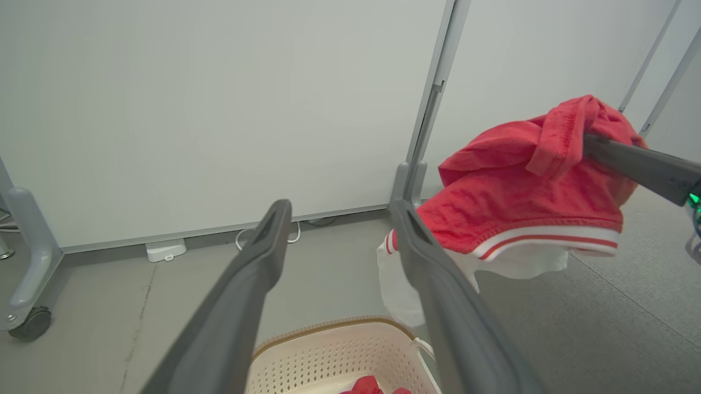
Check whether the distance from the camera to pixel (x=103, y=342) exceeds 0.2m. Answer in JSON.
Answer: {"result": true}
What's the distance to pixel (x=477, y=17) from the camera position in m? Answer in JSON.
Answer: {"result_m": 0.714}
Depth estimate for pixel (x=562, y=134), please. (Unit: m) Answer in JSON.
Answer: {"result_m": 0.158}
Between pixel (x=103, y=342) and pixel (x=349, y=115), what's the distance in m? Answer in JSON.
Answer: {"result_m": 0.747}
